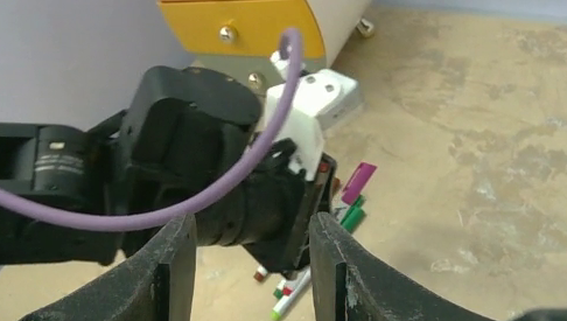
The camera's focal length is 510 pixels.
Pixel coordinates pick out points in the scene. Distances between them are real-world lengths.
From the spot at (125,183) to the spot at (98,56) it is 55.1 centimetres.
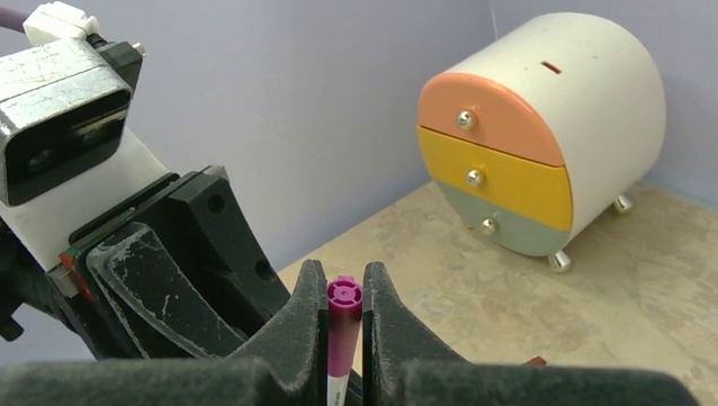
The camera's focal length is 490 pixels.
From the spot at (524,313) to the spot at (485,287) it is 6.3 centimetres.
